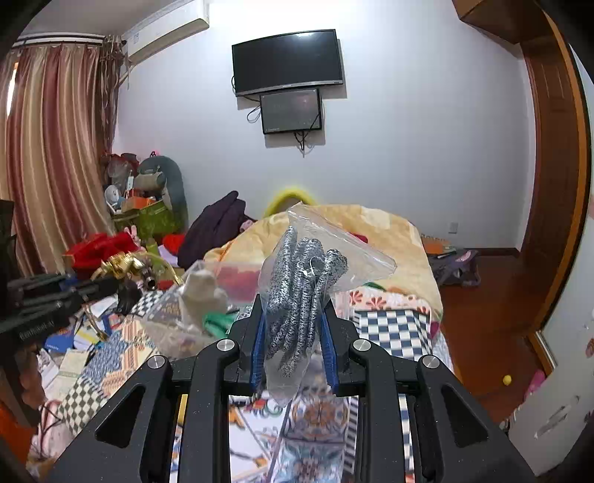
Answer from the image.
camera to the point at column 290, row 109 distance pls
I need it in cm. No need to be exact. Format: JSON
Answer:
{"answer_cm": 128}
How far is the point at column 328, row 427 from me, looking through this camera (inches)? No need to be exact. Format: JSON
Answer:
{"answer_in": 7}
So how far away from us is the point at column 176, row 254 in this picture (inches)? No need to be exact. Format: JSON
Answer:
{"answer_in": 44}
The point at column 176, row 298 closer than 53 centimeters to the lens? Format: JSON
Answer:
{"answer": true}
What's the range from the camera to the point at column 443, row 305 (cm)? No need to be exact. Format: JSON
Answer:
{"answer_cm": 112}
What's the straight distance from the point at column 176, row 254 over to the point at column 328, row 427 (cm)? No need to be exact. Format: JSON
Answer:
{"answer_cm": 114}
